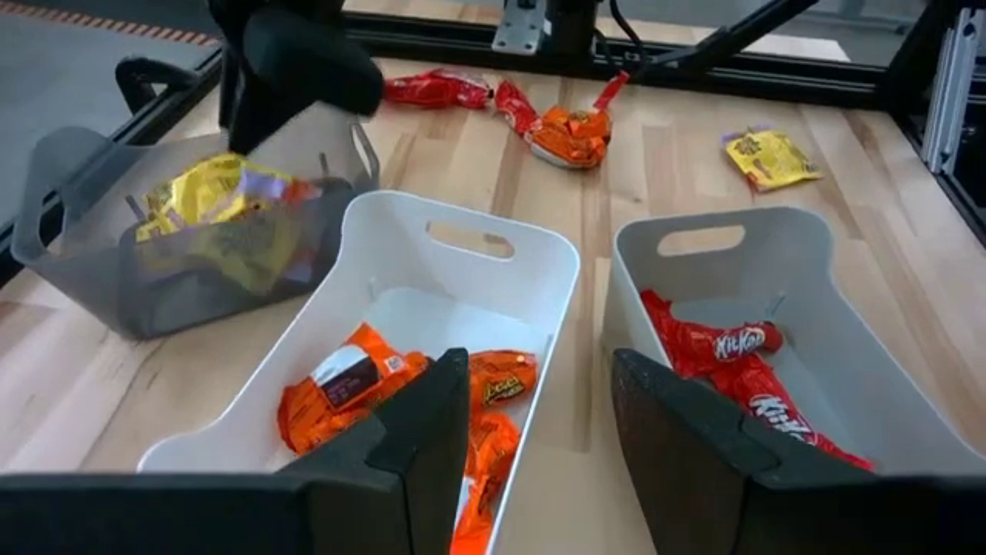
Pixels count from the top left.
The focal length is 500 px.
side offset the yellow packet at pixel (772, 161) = Right 24.2 centimetres
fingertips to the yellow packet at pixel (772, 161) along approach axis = 37.2 centimetres
